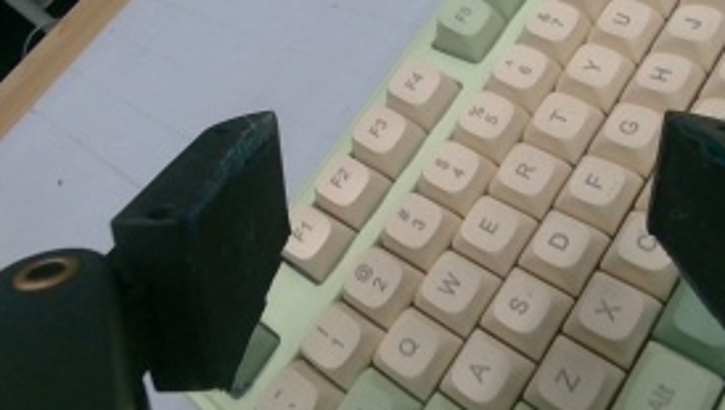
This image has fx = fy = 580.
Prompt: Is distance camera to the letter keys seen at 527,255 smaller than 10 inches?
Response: yes

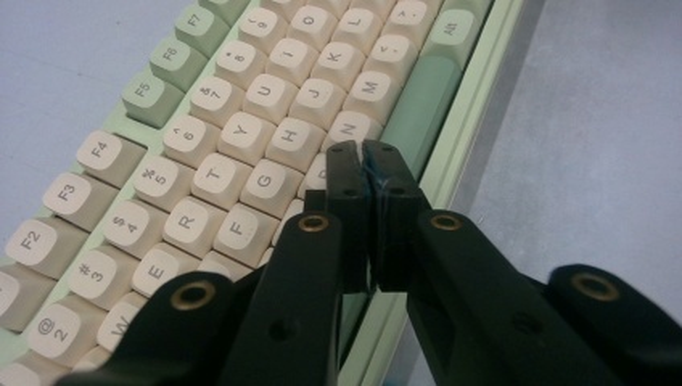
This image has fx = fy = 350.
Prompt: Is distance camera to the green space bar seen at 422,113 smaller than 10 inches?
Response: yes

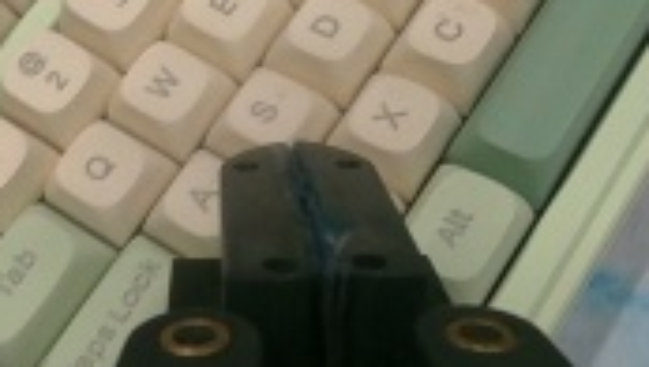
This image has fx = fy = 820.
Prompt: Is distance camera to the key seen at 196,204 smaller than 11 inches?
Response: yes

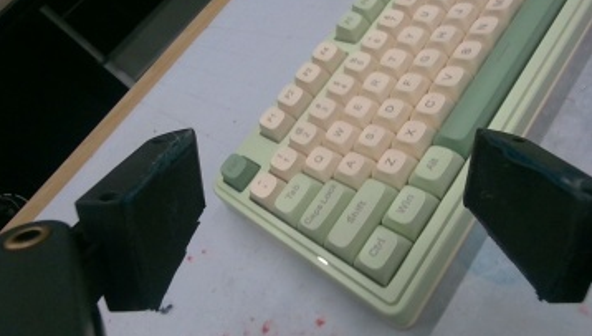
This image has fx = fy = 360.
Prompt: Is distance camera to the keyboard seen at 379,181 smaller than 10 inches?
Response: yes

